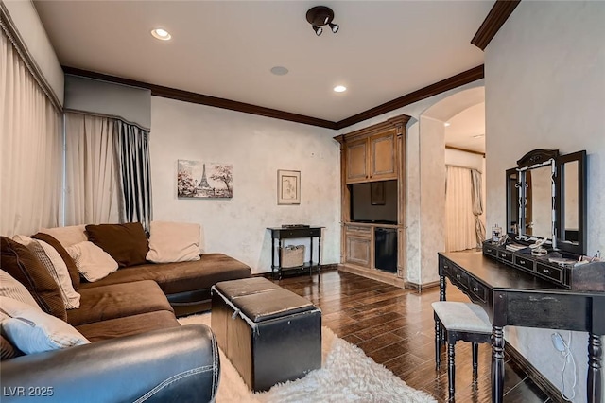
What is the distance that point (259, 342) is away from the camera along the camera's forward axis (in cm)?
178

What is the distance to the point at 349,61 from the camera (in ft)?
10.3

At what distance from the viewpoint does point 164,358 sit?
100 centimetres

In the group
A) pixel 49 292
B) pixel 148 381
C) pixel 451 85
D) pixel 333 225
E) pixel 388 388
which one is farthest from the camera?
pixel 333 225

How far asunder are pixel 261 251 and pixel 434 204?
2.70 metres

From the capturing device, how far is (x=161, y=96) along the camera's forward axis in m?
3.91

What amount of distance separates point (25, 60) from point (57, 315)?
192 centimetres

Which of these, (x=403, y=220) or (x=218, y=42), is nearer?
(x=218, y=42)

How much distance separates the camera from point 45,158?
2.75 meters

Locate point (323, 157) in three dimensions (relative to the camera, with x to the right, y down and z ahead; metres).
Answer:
(0.39, -0.81, 5.38)

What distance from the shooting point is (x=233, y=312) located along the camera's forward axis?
2045 mm

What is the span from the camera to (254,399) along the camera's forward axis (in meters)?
1.70

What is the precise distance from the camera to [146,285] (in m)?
2.45

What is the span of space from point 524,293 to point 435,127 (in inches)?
132

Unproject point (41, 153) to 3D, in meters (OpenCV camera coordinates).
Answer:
(-2.32, -0.42, 2.61)

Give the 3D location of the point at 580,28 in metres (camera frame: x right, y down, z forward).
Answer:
(1.49, -0.92, 1.57)

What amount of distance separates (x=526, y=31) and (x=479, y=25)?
564 mm

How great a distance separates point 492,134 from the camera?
2521 mm

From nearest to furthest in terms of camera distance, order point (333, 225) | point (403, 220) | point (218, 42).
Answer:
point (218, 42)
point (403, 220)
point (333, 225)

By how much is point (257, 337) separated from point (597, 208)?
1.95 metres

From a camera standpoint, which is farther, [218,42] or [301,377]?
[218,42]

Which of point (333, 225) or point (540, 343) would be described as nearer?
point (540, 343)

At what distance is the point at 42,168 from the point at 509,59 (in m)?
4.00
